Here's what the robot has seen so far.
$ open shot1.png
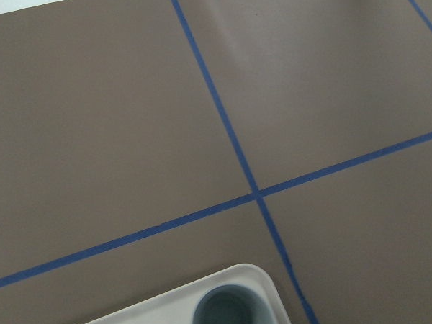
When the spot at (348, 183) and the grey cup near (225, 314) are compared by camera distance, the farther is the spot at (348, 183).
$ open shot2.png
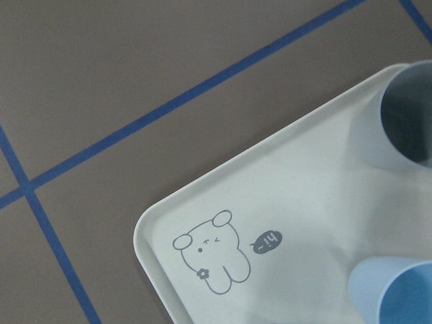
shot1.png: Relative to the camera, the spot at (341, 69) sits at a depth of 51.8 centimetres.
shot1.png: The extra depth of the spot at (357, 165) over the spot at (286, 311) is 7.4 centimetres.
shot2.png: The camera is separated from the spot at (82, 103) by 31.9 centimetres.
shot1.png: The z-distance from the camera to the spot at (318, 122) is 48.3 centimetres.
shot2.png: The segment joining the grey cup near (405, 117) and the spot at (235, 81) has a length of 15.5 centimetres.
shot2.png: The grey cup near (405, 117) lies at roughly 30.0 centimetres from the camera.
